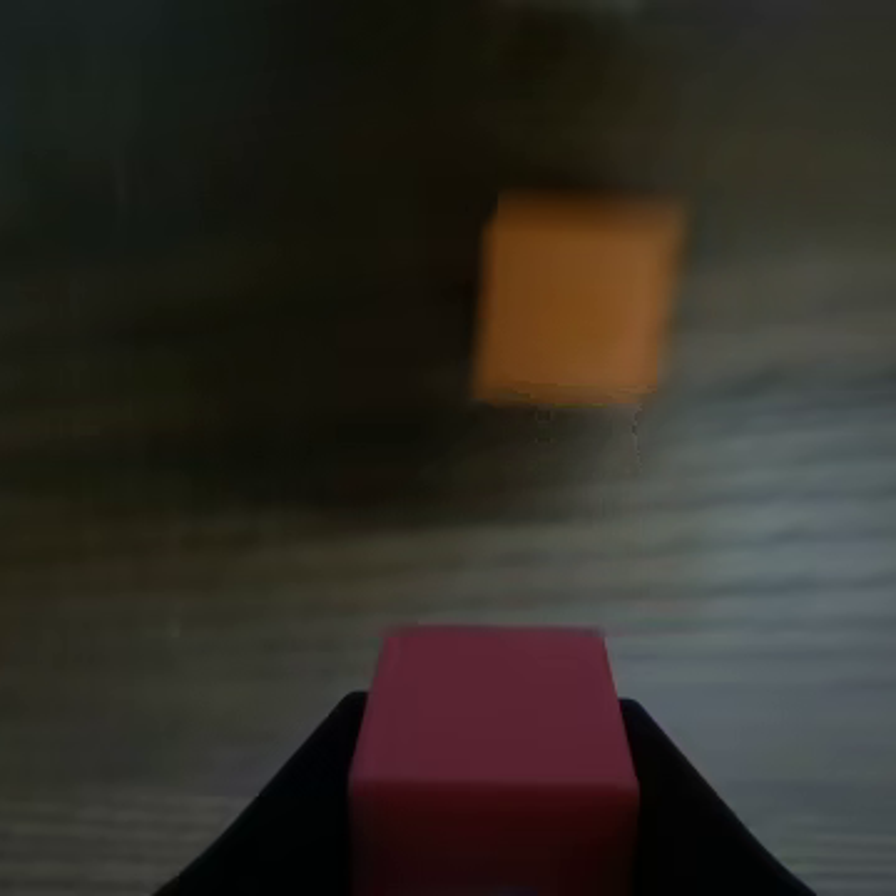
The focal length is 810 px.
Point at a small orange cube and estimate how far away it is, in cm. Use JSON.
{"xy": [578, 277], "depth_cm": 12.3}
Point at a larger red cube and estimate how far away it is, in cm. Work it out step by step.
Location: (489, 775)
Endpoints: (354, 761), (630, 761)
Size in the image = 630 - 354 = 276 px
Real size ≈ 2.6 cm
Distance from the camera = focal length * real size / size in the image = 810 * 2.6 / 276 = 7.6 cm
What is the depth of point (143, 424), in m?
0.15
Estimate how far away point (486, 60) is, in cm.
13.5
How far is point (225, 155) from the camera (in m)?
0.14
